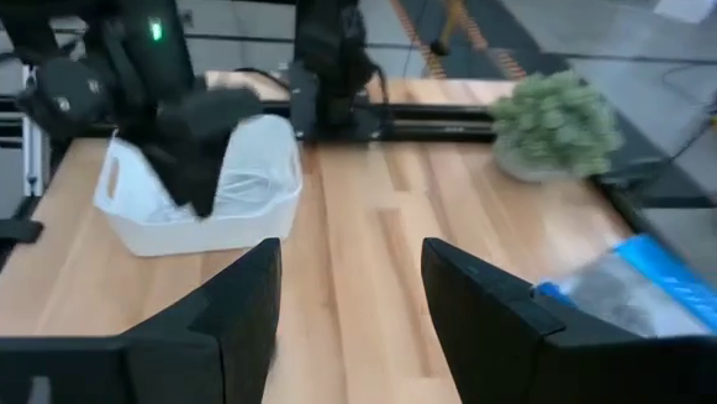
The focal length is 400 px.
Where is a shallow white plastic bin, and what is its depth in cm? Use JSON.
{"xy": [158, 229], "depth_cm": 38.9}
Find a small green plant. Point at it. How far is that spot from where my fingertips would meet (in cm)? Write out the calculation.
Where the fingertips would meet: pixel (358, 251), depth ~ 10.9 cm
Small green plant: pixel (557, 117), depth ~ 46.2 cm
Forward = object depth - fingertip depth = 46.2 - 10.9 = 35.3 cm
Right of the fingertips ~ 26.7 cm
Down from the fingertips ~ -9.5 cm
Distance = sqrt(forward**2 + right**2 + down**2) = sqrt(35.3**2 + 26.7**2 + (-9.5)**2) = 45.3 cm
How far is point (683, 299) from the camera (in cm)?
36.1
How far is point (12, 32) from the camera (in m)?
0.436
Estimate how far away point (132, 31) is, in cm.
23.4
